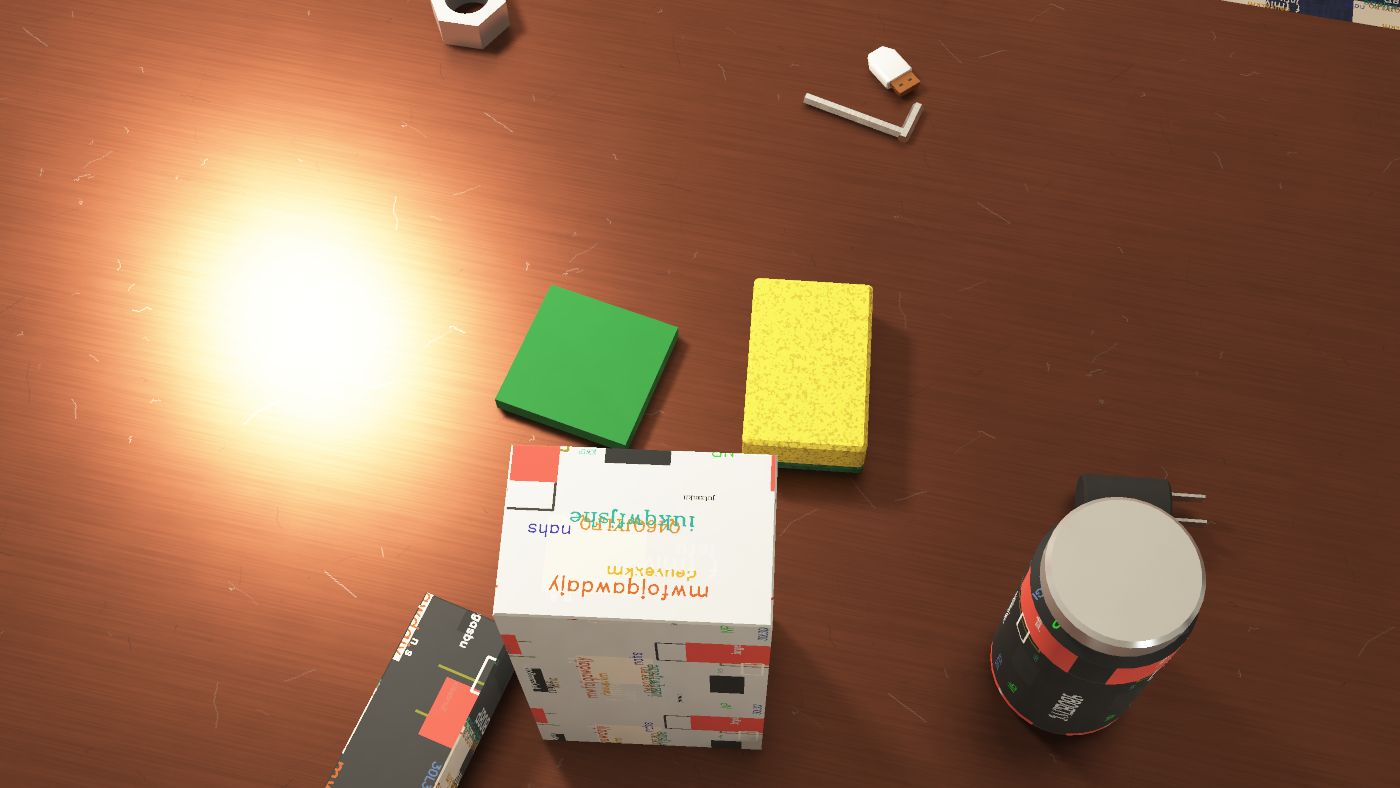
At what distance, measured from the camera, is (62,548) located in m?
0.77

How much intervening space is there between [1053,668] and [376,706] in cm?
28.8

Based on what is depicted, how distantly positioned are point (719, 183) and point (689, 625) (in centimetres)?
35.0

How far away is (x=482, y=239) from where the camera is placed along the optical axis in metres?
0.84

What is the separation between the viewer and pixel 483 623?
713 mm

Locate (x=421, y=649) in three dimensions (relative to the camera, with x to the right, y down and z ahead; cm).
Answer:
(-12.2, 11.2, 70.8)

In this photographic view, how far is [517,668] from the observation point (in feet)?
2.05

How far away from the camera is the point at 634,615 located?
0.56 m

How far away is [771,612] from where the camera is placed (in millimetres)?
565

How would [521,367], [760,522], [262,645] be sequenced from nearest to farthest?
[760,522], [262,645], [521,367]

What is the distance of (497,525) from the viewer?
2.536ft

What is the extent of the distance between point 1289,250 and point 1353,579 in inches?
7.07

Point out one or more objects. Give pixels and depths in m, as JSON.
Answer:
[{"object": "sponge", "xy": [809, 374], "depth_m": 0.775}, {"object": "box", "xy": [640, 592], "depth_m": 0.569}]

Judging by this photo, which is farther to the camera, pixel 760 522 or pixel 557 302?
pixel 557 302

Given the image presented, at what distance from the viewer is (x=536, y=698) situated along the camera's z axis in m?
0.66

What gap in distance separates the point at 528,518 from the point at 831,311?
10.16 inches

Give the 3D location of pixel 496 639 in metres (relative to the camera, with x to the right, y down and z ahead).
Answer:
(-0.090, 0.108, 0.709)

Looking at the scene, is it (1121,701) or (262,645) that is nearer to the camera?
(1121,701)
